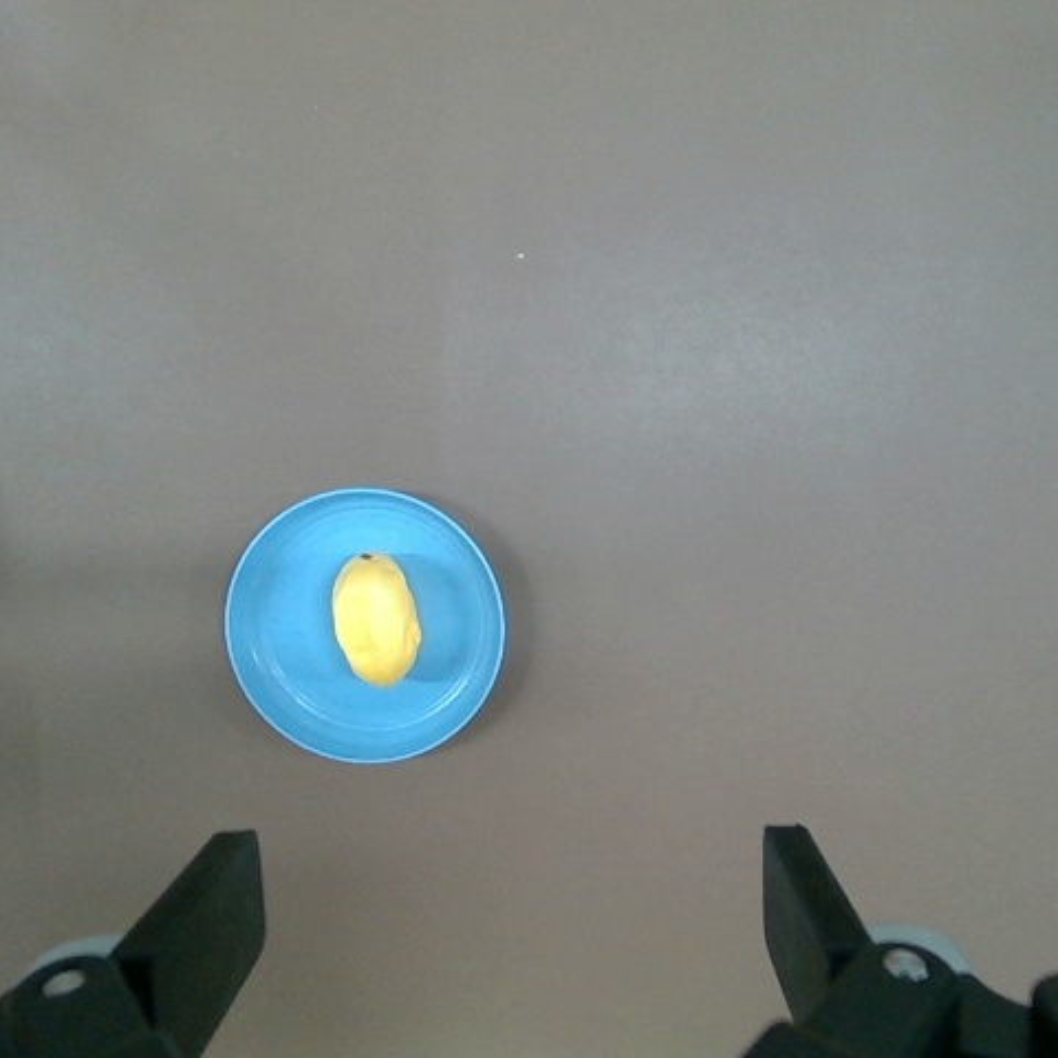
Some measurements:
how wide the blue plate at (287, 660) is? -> About 19.6 cm.
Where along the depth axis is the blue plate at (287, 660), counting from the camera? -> Around 61.9 cm.
